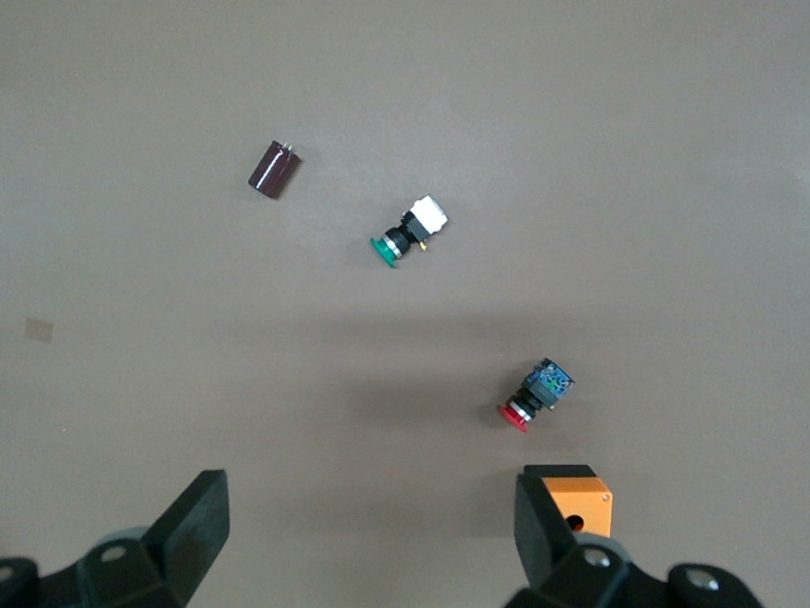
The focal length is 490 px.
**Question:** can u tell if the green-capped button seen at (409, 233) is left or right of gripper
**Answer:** right

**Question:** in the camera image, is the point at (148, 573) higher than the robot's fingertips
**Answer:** No

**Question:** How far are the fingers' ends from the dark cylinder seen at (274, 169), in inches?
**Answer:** 15.7

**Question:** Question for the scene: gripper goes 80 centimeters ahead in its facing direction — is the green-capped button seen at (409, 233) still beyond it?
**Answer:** No

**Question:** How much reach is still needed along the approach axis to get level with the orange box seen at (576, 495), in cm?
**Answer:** 31.3

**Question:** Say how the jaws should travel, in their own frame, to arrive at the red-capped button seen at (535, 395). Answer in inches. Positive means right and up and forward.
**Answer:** (5.9, -3.0, 13.7)

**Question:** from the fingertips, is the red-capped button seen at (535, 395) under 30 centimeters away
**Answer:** No

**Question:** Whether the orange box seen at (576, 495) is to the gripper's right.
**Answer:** Yes

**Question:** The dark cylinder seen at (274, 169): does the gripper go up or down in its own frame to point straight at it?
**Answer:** up

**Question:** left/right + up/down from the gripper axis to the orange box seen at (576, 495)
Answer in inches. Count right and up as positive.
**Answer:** (7.3, -6.7)

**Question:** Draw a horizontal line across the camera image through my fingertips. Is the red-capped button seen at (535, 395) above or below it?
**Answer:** Above

